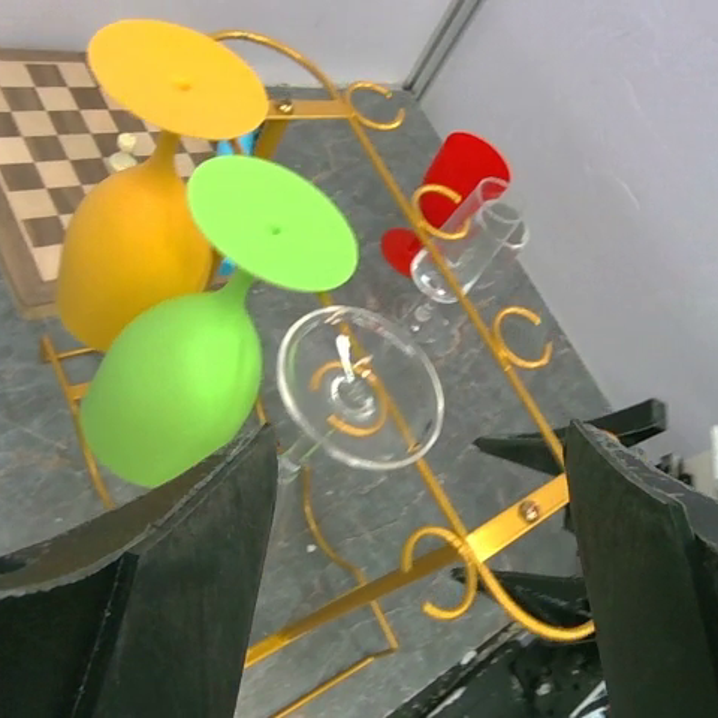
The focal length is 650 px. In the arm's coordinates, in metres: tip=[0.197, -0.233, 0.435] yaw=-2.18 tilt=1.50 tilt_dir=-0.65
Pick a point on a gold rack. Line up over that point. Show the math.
Gold rack: at (470, 546)
Going straight down, the gripper lands at: (132, 690)
Offset right in the image ≈ 0.071 m
Offset up in the image ≈ 0.014 m
Image right, in the arm's axes = (cos(yaw), sin(yaw)) = (cos(-2.18), sin(-2.18)) = (-0.572, -0.820)
Image up, in the arm's axes = (-sin(yaw), cos(yaw)) = (0.820, -0.572)
Move = offset right × image right + offset up × image up = 0.071 × (-0.572, -0.820) + 0.014 × (0.820, -0.572) = (-0.029, -0.066) m
Goal = tip + move = (0.197, -0.233) + (-0.029, -0.066) = (0.168, -0.299) m
Distance to move = √((-0.029)² + (-0.066)²) = 0.072 m
Already lined up (within 0.02 m)? 0.072 ≥ 0.02, so no
